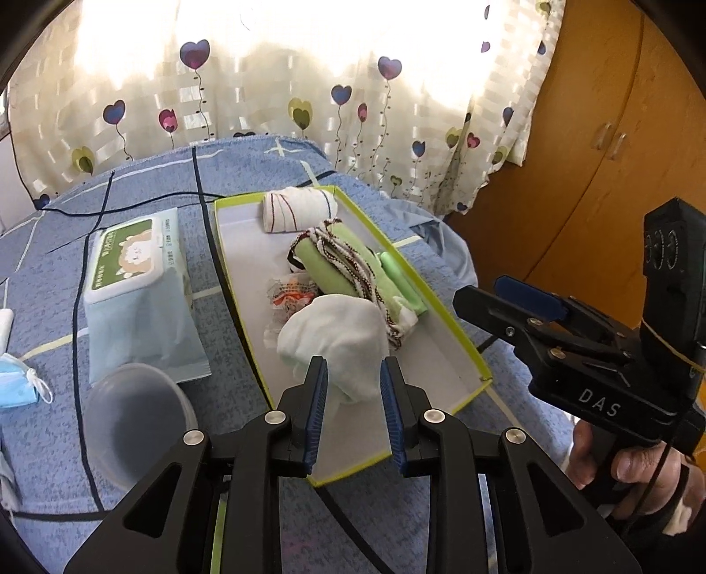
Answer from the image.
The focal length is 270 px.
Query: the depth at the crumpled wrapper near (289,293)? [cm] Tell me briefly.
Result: 20.4 centimeters from the camera.
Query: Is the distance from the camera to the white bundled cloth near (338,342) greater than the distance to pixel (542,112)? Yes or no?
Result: No.
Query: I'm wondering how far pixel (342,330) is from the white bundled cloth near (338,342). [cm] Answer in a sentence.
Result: I'd say 0.9 centimeters.
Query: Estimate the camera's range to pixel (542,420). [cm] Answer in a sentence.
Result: Pixel (542,420) sits about 19.4 centimeters away.
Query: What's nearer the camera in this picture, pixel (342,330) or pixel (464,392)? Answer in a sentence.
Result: Pixel (342,330) is closest.
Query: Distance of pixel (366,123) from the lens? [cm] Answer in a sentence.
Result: It's about 56.9 centimeters away.
